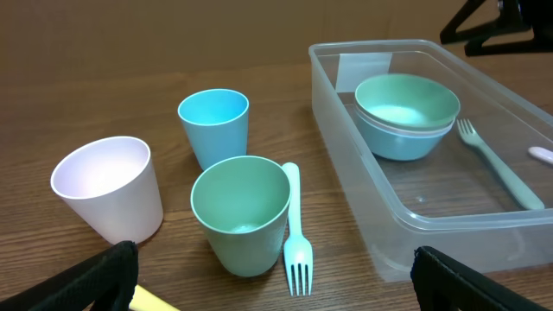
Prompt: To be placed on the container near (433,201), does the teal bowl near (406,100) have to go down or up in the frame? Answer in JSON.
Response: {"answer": "down"}

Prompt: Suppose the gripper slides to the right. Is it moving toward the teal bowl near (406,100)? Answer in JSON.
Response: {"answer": true}

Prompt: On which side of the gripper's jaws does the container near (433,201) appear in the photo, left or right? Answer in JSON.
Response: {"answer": "right"}

